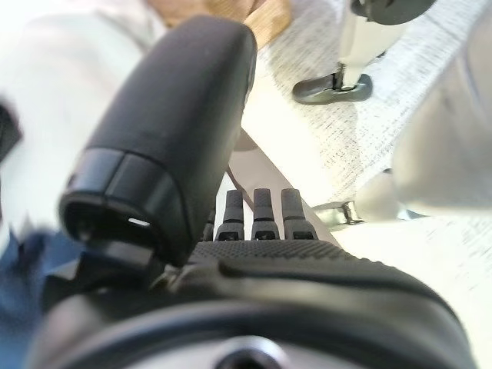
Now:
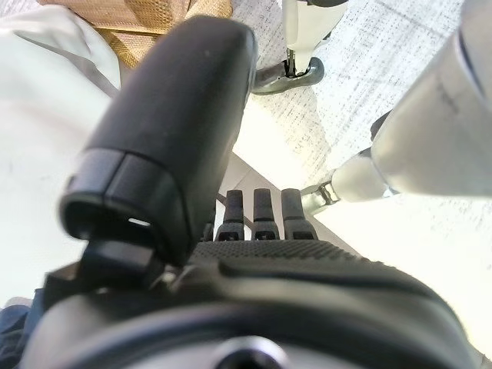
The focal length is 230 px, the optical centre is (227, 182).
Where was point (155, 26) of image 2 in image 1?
hidden
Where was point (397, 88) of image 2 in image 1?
hidden
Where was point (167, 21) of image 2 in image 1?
hidden
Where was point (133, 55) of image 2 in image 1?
hidden
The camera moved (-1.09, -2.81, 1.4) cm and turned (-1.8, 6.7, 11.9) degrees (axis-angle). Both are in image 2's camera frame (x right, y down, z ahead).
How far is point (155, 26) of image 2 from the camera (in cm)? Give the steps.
Match in image 1: hidden, so can't triangulate
Depth ≈ 60.1 cm
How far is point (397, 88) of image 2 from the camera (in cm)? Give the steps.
Match in image 1: hidden, so can't triangulate
Depth ≈ 60.0 cm
